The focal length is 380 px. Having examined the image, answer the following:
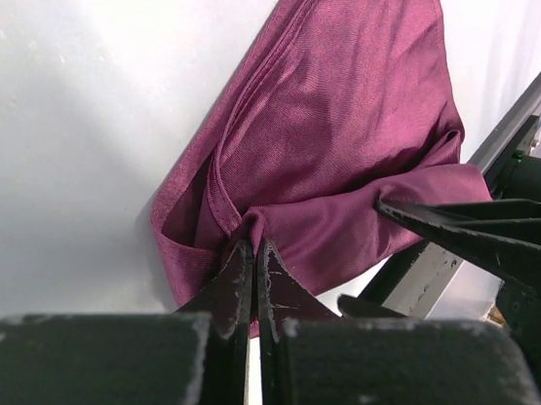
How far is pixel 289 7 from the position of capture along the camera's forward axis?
0.13m

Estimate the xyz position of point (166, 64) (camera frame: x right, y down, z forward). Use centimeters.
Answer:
(-3.0, -3.9, 10.7)

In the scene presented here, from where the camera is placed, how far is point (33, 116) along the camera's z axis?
0.09m

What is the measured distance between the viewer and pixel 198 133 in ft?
0.40

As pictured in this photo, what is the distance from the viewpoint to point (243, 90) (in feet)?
0.42

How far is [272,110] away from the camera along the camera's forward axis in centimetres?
14.6

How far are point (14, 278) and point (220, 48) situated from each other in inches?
3.47

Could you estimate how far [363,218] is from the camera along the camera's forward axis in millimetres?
198

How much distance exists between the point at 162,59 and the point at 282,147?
0.207 ft

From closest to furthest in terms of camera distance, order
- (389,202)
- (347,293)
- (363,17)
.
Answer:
1. (363,17)
2. (389,202)
3. (347,293)

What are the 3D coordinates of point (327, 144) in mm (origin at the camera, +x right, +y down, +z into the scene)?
(25, -27, 177)

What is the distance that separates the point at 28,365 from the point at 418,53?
9.13 inches

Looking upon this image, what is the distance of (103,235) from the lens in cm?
11.0

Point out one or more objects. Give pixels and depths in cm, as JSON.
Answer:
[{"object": "napkin", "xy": [334, 132], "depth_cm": 17.8}]

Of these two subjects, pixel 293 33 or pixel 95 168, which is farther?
pixel 293 33

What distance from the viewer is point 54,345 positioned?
3.3 centimetres

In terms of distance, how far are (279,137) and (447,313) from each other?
0.48 meters

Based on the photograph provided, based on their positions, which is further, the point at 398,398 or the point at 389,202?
the point at 389,202
